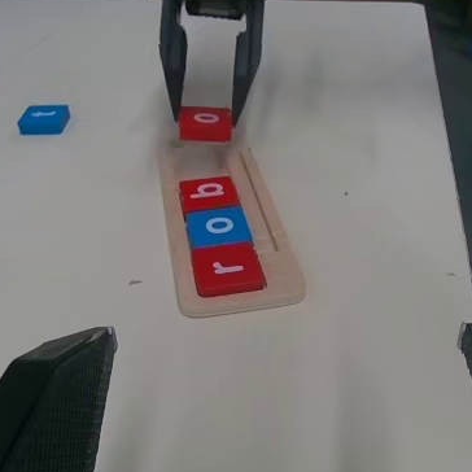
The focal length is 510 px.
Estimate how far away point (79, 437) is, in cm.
8.3
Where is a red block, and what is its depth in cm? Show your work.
Position in the image: (227, 270)
Opposite edges: (195, 274), (259, 265)
Span in pixels = √((259 - 195)² + (274 - 265)²) = 65 px
Physical span ≈ 3.3 cm
Distance from the camera = focal length × physical span / span in pixels = 510 × 3.3 / 65 = 25.9 cm
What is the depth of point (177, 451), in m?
0.20
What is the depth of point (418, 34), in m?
0.54
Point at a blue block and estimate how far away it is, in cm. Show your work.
Position in the image: (215, 227)
Opposite edges: (189, 231), (247, 223)
Span in pixels = √((247 - 189)² + (231 - 223)²) = 59 px
Physical span ≈ 3.3 cm
Distance from the camera = focal length × physical span / span in pixels = 510 × 3.3 / 59 = 28.5 cm
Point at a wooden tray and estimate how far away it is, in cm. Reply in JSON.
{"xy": [184, 162], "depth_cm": 35.4}
